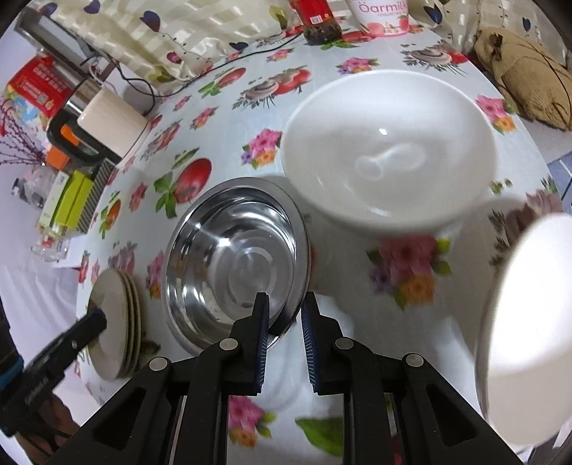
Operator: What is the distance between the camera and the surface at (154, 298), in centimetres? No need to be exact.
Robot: Looks like 22 centimetres.
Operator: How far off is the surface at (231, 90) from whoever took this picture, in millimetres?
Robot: Looks like 329 millimetres.
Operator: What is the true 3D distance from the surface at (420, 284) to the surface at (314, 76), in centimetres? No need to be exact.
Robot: Roughly 27 centimetres in a straight line.
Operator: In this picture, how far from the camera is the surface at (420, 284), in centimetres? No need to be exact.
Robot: Roughly 12 centimetres.
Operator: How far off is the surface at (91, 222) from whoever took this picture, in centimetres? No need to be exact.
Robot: Around 45 centimetres.
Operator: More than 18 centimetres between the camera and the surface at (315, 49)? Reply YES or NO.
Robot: YES
